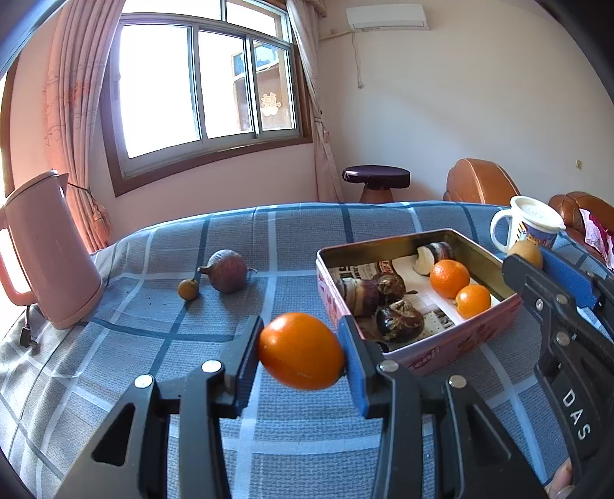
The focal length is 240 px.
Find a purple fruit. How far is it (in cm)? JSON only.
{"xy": [226, 269], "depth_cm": 25.5}
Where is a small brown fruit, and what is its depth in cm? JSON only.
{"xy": [188, 286], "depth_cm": 26.3}
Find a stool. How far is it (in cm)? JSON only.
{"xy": [378, 179], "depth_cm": 173.3}
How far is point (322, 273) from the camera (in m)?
0.227
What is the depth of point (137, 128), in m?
0.844
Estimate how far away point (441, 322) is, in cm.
19.6
